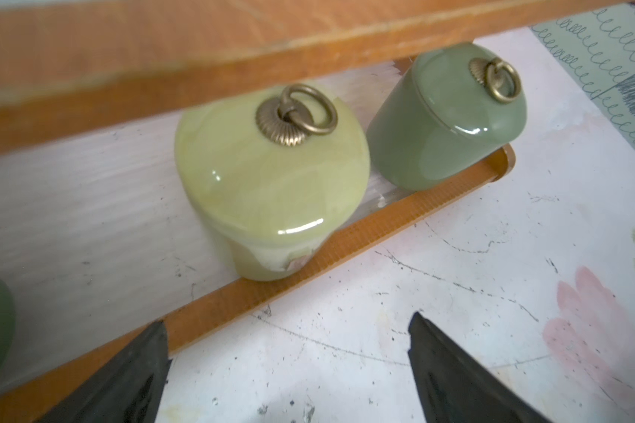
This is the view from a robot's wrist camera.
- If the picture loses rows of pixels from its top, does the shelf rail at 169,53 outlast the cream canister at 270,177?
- No
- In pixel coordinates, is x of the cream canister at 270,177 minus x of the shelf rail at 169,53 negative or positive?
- Positive
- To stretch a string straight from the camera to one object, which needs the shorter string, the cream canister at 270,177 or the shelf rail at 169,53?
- The shelf rail
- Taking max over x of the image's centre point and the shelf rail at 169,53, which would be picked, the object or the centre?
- The centre
